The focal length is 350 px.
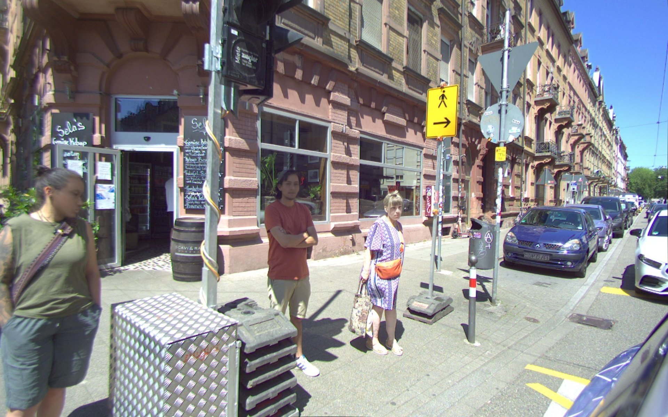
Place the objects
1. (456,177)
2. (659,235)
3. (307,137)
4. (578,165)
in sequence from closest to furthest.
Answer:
(659,235), (307,137), (456,177), (578,165)

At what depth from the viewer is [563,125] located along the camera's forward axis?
89.3ft

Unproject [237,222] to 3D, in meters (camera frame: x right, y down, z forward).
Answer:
(-1.68, 0.32, 6.31)

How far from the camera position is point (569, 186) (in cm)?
2944

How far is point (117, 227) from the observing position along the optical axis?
23.8 feet

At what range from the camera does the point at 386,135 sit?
9.93m

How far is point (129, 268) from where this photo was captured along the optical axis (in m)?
6.15

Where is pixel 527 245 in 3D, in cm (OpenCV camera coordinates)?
(421, 84, 732)

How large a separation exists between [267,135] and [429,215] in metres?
6.66

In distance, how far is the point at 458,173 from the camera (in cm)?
1340

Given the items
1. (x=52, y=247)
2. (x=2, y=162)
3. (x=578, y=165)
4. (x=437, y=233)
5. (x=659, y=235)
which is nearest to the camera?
(x=2, y=162)

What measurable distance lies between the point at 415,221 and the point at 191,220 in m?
9.80

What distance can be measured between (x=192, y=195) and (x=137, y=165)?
8.31 meters

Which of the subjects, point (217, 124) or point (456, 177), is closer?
point (217, 124)

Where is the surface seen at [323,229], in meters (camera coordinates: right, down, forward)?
(-0.14, 0.55, 7.93)

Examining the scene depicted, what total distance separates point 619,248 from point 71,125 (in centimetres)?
1515

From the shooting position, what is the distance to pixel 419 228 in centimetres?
1124

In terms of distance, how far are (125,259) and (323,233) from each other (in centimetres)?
408

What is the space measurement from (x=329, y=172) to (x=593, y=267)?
6607 millimetres

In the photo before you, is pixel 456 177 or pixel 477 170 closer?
pixel 456 177

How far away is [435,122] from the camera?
4.34 meters

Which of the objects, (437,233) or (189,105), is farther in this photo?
(437,233)

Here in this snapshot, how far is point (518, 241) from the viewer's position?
771 centimetres
